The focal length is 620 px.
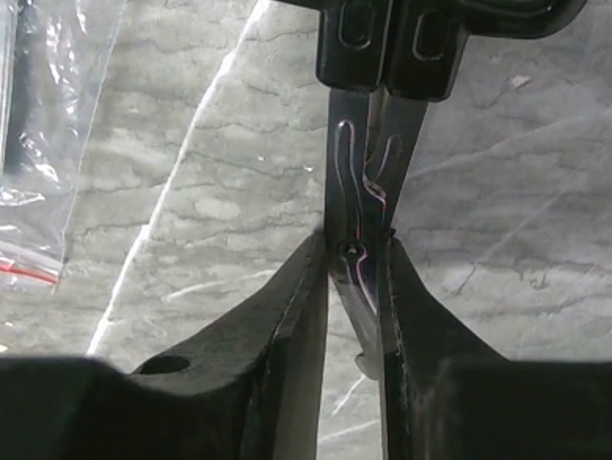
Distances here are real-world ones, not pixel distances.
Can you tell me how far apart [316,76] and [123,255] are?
0.076m

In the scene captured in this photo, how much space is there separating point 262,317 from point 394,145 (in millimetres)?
49

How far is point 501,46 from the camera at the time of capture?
0.108 metres

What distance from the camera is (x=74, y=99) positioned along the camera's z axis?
0.423ft

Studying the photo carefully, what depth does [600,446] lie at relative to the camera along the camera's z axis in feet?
0.099

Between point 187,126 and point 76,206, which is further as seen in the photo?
point 76,206

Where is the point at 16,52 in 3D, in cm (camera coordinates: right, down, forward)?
(-5.5, -3.4, 12.2)

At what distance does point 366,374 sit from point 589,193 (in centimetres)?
8.8

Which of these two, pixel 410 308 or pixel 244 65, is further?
pixel 244 65

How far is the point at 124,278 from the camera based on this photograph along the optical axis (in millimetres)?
169

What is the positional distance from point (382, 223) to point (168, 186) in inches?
1.93

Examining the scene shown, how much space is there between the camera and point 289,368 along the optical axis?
0.269ft

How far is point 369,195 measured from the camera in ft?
0.439

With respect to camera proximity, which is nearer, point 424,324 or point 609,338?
point 424,324

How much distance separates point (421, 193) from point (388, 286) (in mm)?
36

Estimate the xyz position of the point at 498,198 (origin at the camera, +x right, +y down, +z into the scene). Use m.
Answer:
(0.043, -0.007, 0.134)

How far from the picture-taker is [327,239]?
0.145 m

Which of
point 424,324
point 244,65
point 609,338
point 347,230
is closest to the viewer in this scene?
point 424,324

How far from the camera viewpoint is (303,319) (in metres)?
0.097

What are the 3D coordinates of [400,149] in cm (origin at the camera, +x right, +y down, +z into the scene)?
(2.0, -1.6, 12.5)

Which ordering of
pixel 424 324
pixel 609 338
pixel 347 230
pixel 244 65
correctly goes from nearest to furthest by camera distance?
pixel 424 324 < pixel 244 65 < pixel 347 230 < pixel 609 338

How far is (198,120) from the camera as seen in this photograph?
12.9 centimetres

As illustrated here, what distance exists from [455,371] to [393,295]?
6.9 cm
